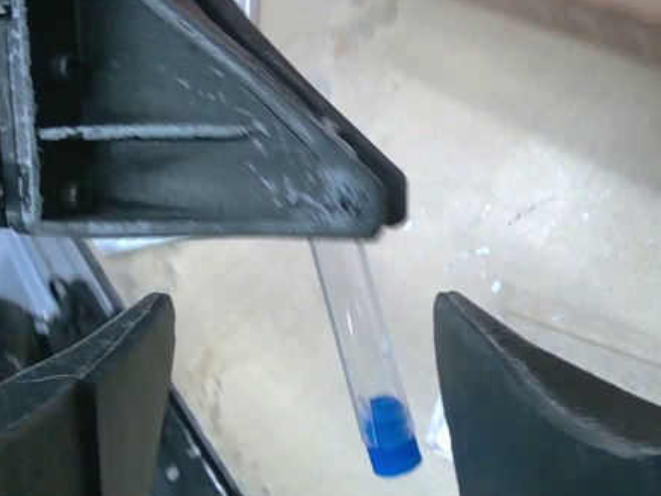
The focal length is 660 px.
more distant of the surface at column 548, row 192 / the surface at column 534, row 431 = surface at column 548, row 192
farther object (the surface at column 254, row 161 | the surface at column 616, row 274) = surface at column 616, row 274
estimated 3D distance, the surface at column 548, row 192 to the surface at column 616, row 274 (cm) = 5.6
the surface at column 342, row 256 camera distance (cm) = 42.7
